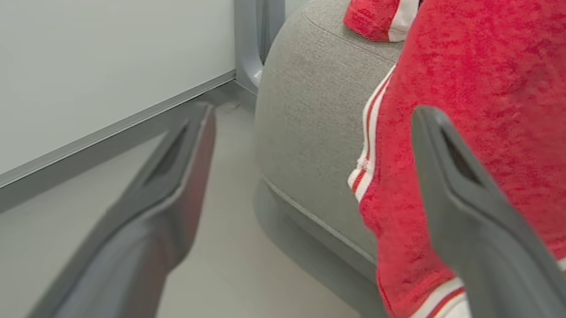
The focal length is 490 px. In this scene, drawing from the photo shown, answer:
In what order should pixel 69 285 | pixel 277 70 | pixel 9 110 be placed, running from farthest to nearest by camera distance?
1. pixel 9 110
2. pixel 277 70
3. pixel 69 285

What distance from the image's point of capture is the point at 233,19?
775 millimetres

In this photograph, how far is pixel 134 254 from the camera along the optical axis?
0.237 feet

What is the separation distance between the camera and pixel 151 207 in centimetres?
7.8

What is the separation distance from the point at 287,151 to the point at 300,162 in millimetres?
22

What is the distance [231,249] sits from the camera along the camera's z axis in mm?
663

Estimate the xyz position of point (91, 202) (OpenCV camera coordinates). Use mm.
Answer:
(-269, 59, 707)

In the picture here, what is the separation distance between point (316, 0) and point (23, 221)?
19.32 inches

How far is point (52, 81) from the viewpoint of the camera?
24.06 inches

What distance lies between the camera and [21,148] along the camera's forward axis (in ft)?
2.081

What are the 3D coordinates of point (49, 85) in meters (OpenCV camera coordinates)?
(-0.293, -0.094, 0.612)

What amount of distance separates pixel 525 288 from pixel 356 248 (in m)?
0.478

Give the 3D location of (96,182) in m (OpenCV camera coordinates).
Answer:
(-0.274, 0.033, 0.737)

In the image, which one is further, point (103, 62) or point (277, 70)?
point (103, 62)

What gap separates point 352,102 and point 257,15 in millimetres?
417

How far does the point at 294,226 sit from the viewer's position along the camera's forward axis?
698 millimetres

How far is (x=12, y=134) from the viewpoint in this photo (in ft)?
2.011

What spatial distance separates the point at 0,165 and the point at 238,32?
393mm

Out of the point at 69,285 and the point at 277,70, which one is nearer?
the point at 69,285

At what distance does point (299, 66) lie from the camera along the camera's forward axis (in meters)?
0.485

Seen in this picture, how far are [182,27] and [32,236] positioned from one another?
13.79 inches

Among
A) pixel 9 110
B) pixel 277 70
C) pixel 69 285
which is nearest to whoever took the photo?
pixel 69 285
